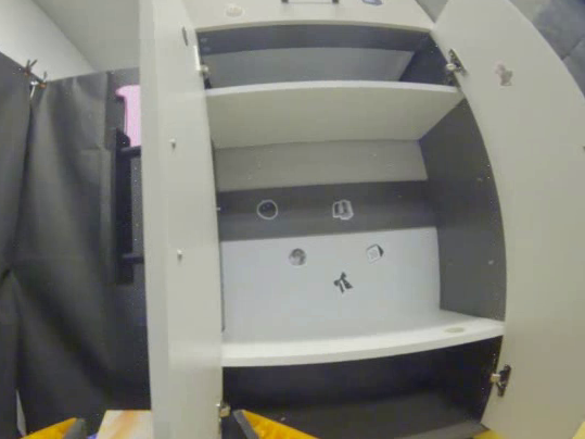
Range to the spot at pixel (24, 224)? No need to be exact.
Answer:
0.82 meters from the camera.
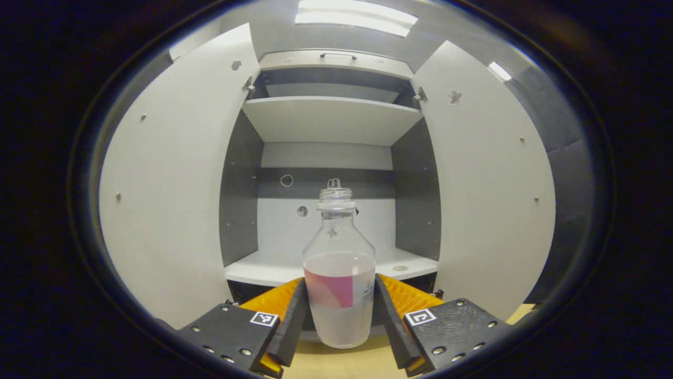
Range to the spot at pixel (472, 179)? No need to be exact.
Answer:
0.24 meters from the camera.
